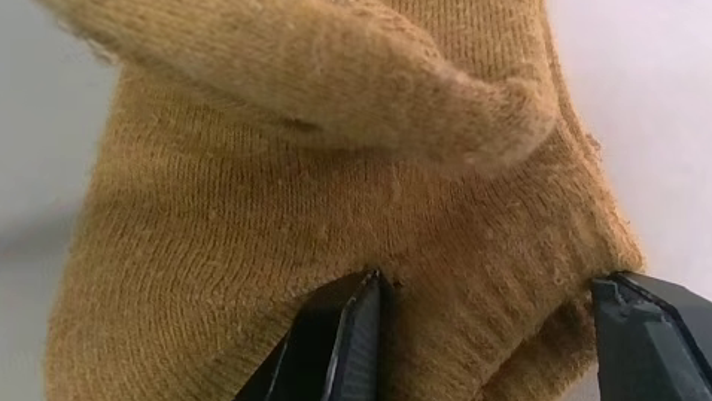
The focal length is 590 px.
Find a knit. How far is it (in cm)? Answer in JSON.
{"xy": [341, 102], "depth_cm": 8.0}
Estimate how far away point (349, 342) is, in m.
0.08
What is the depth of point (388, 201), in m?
0.10
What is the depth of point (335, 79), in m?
0.08
